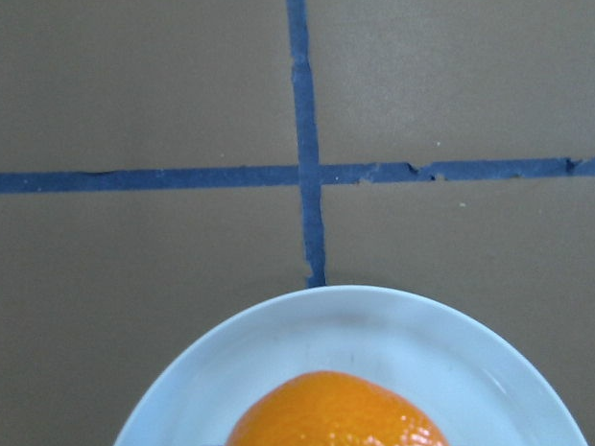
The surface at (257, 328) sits 175 mm from the camera.
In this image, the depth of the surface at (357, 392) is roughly 148 mm.
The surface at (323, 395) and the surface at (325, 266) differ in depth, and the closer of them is the surface at (323, 395).
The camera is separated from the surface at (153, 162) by 203 mm.
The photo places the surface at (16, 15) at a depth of 216 mm.
